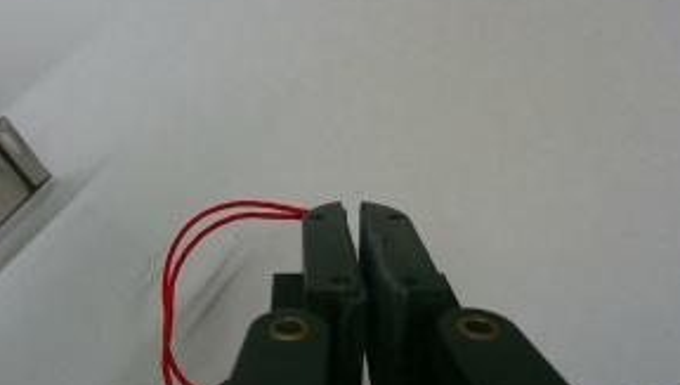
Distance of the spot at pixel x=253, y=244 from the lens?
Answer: 15.3 cm
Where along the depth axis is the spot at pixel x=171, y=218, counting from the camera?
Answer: 15.5 cm
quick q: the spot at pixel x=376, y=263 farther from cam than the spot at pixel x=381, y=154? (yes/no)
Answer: no
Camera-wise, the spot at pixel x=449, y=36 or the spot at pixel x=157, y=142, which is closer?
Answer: the spot at pixel x=157, y=142
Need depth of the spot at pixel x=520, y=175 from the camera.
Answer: 17.2 cm
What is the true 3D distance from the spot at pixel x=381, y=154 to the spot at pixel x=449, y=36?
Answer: 6.5 cm
